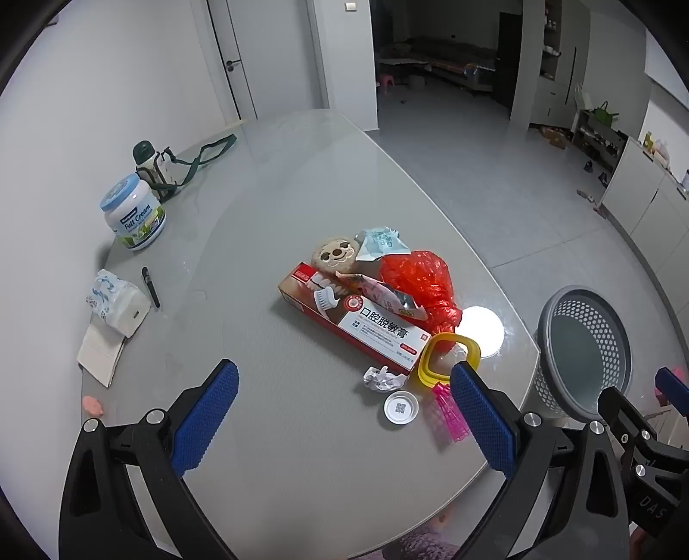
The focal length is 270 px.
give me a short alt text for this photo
gripper arms over a grey table with scattered household clutter
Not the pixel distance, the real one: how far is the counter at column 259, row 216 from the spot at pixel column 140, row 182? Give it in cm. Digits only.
32.6
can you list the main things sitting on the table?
white tub, bottle with strap, pen, tissue pack, plush toy, red box, red bag, yellow-rimmed container, crumpled paper, round white lid
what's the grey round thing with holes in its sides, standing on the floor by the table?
a plastic basket or bin
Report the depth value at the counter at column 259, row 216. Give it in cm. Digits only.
50.8
